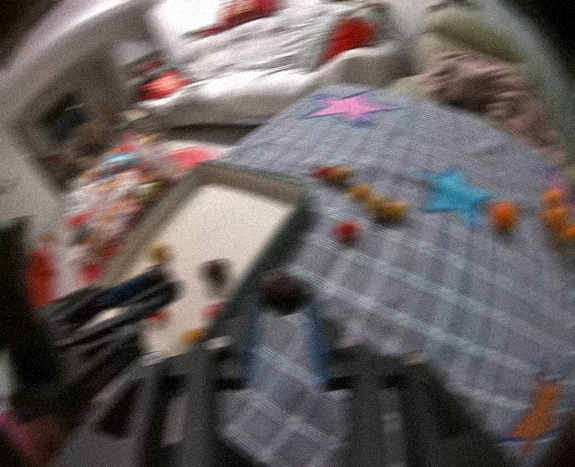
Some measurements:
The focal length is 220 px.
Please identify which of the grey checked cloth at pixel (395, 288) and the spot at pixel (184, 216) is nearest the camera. the grey checked cloth at pixel (395, 288)
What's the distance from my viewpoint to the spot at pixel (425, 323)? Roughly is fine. roughly 17 cm
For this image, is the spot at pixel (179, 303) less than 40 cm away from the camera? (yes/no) yes
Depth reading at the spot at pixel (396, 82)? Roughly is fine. roughly 65 cm
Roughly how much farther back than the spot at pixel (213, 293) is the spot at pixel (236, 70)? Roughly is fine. roughly 126 cm
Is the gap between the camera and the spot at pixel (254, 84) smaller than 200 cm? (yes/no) yes
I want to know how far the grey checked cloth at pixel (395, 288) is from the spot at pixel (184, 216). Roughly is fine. roughly 30 cm
